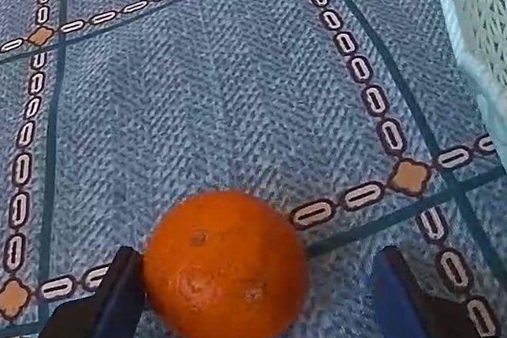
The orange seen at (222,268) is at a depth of 9.9 cm.
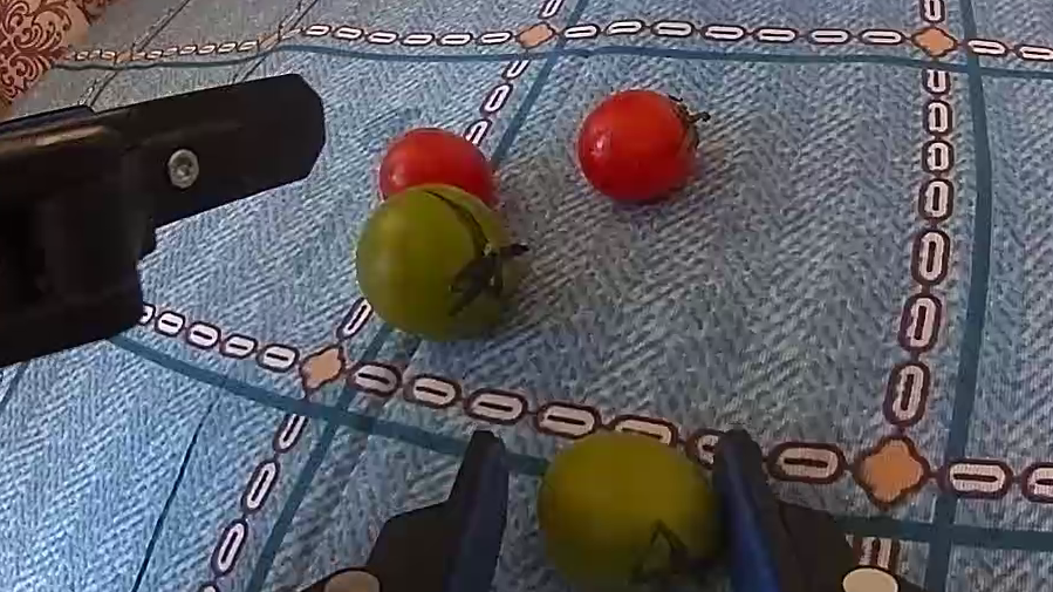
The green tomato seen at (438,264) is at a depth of 13.9 cm.
